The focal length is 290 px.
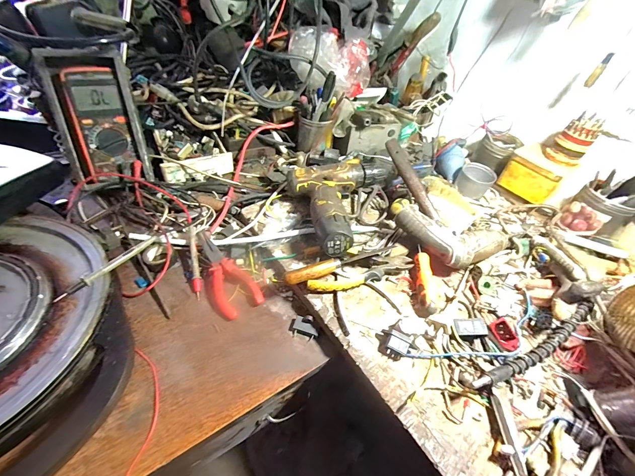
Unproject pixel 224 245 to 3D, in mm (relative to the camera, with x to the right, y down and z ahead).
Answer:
(-156, 12, 489)

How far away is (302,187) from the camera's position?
0.516 m

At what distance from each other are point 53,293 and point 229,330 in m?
0.214

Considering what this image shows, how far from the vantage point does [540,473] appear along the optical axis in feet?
0.941

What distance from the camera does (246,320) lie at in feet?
1.350

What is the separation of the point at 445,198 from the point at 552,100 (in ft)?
0.975

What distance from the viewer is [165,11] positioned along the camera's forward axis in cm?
70.0

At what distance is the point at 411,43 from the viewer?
70.5 centimetres

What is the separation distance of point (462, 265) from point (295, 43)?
533 millimetres

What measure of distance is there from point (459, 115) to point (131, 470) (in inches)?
34.37

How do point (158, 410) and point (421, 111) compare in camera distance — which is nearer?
point (158, 410)

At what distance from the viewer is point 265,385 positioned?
357 mm

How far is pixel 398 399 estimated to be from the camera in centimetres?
32.9

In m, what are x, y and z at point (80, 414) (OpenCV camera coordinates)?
(-0.221, 0.165, 0.272)

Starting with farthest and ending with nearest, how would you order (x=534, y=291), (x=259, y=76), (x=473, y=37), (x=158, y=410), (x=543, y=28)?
(x=259, y=76), (x=473, y=37), (x=543, y=28), (x=534, y=291), (x=158, y=410)

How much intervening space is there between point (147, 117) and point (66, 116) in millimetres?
187

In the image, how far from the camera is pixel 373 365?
35.3cm

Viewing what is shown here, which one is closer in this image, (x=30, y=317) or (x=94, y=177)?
(x=30, y=317)

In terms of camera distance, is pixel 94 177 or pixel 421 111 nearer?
pixel 94 177

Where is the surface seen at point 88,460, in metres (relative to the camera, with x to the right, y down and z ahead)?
(-0.231, 0.224, 0.293)

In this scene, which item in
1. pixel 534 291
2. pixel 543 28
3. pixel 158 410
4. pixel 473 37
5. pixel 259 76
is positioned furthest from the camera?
pixel 259 76

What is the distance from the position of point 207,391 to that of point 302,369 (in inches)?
4.56

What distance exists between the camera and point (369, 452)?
984mm
